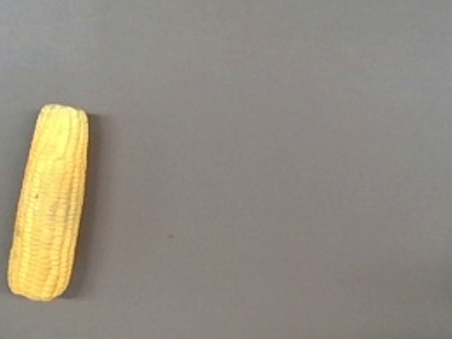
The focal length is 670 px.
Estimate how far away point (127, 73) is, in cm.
54.2
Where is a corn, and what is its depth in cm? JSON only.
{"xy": [51, 196], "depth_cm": 50.9}
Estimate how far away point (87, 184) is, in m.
0.555
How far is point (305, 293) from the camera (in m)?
0.567
